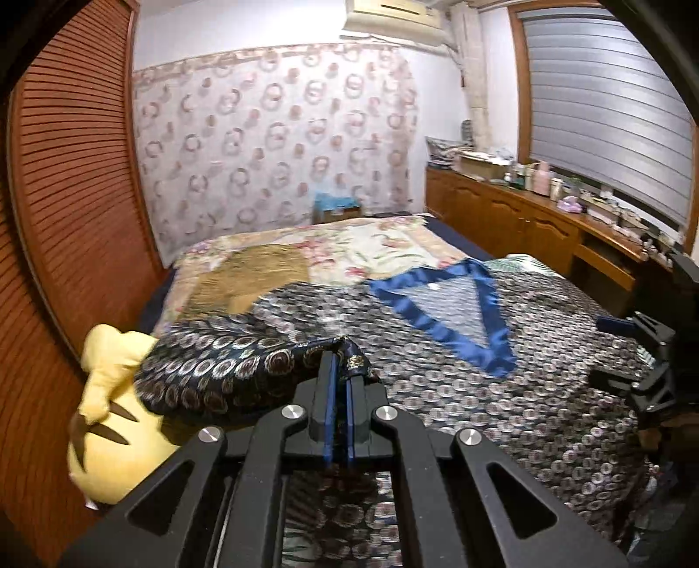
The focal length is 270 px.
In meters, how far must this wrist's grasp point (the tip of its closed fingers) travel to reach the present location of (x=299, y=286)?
0.205

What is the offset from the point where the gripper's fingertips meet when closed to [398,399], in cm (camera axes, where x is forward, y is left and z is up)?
(10.8, -5.3, -6.4)

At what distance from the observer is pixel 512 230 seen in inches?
55.07

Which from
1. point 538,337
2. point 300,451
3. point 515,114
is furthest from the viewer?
point 515,114

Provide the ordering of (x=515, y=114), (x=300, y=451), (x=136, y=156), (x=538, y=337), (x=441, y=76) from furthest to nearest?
(x=441, y=76) → (x=515, y=114) → (x=136, y=156) → (x=538, y=337) → (x=300, y=451)

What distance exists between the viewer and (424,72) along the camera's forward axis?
159.2cm

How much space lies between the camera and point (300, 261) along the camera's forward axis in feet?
1.295

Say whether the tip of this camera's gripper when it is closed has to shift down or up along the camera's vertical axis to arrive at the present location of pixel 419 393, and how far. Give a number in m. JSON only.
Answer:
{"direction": "down", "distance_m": 0.062}

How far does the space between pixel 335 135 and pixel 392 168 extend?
543mm

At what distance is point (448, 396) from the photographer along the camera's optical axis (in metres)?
0.243

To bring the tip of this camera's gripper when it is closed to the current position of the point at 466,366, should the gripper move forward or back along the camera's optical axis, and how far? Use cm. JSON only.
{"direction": "forward", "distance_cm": 14.4}

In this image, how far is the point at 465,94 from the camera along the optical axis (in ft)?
5.402

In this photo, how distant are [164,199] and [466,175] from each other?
7.395 feet

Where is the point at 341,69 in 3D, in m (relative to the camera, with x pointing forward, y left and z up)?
(1.485, 0.001, 1.665)

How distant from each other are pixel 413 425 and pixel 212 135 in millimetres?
2075

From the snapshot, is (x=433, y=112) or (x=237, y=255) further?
(x=433, y=112)

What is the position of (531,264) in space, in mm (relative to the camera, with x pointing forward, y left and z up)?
(482, -414, 65)

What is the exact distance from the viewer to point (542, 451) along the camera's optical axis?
0.166 meters

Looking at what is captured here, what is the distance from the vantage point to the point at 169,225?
1.733 metres

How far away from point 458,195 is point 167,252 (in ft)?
7.611

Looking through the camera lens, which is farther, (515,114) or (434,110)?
(434,110)

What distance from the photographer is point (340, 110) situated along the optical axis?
168.0 centimetres

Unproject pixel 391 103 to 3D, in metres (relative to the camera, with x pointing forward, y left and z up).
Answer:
(1.707, -0.389, 1.495)

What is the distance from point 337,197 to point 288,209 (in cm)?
39.4

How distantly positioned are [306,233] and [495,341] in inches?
47.30

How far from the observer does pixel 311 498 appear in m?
0.151

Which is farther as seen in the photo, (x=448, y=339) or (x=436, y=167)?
(x=436, y=167)
